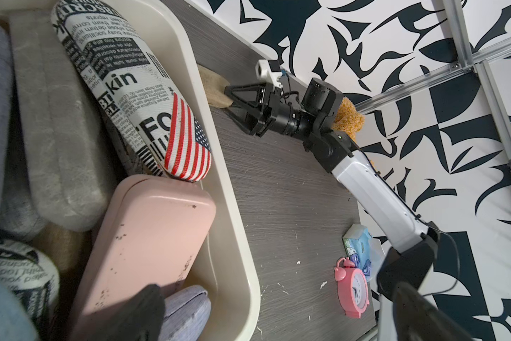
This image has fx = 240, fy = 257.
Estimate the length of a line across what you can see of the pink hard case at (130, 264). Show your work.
True span ≈ 7.3 cm
Edge pixels: (92, 249), (181, 285)
Apparent span = √((181 - 92)² + (285 - 249)²) = 96 px
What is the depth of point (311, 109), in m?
0.461
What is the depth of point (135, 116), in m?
0.181
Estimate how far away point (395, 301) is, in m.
0.093
